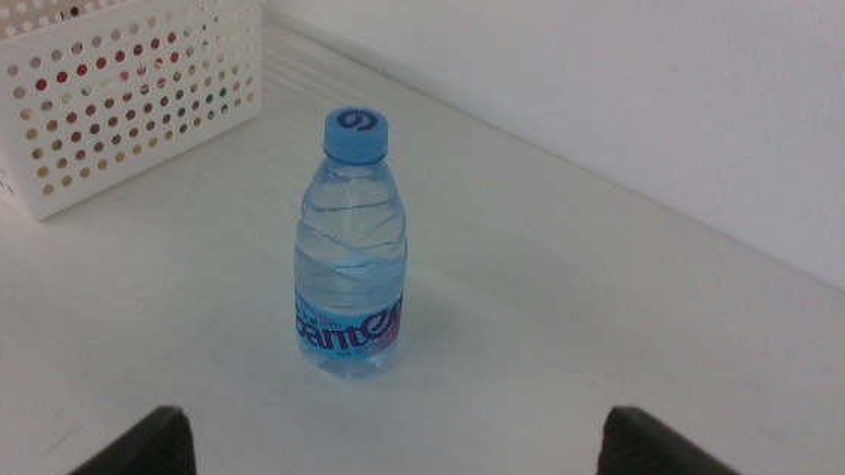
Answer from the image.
1. Looking at the bottle at x=352, y=230, how wide is it in centimetres?
Approximately 5.9cm.
